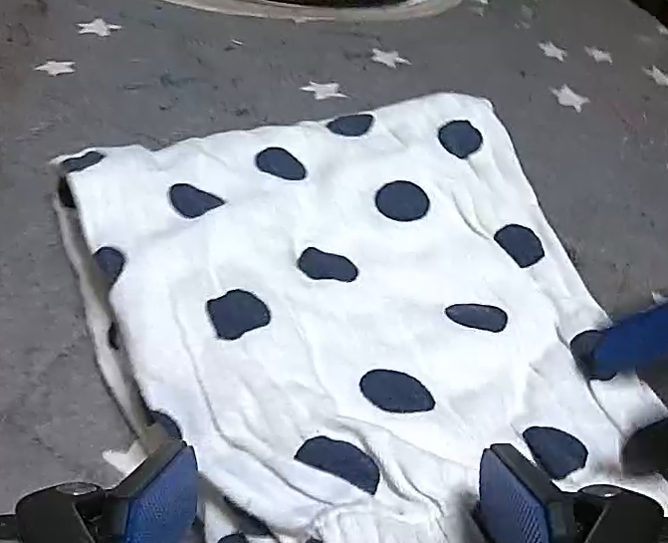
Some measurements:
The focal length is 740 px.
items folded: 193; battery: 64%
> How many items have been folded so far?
193 items
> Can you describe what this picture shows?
A white cloth item with dark blue spots lies folded on a grey surface patterned with white stars, with black and blue gripper parts at the edges.
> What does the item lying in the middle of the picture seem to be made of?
It seems to be made of a soft woven fabric.
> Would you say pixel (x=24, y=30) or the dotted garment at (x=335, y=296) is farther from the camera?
pixel (x=24, y=30)
